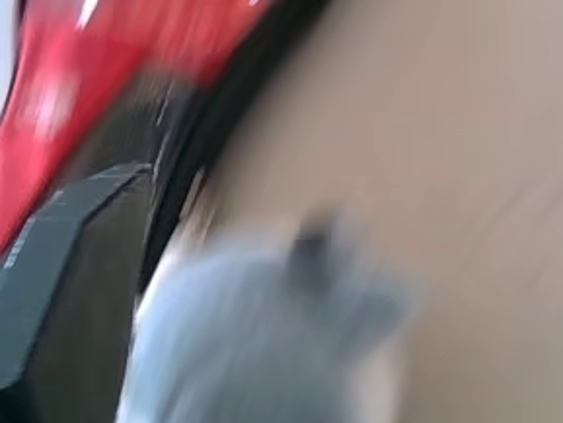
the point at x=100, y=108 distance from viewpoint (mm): 282
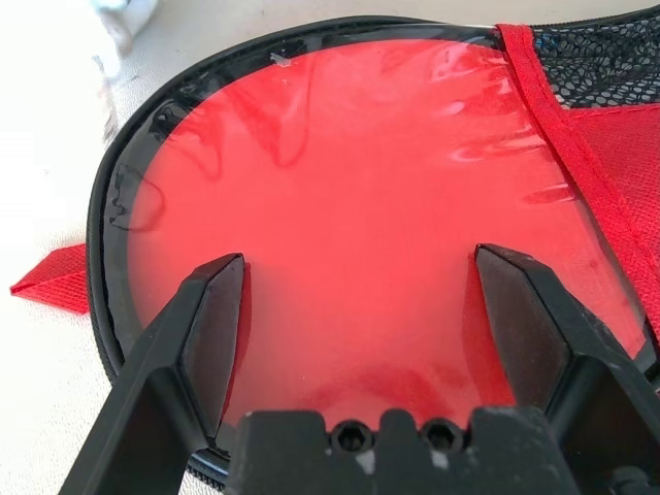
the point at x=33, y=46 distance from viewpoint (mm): 181
